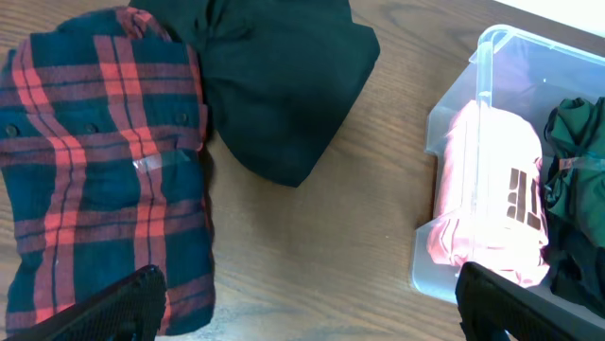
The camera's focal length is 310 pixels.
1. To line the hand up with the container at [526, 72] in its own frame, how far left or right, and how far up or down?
right 0.232 m and up 0.025 m
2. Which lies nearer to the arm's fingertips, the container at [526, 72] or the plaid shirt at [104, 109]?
plaid shirt
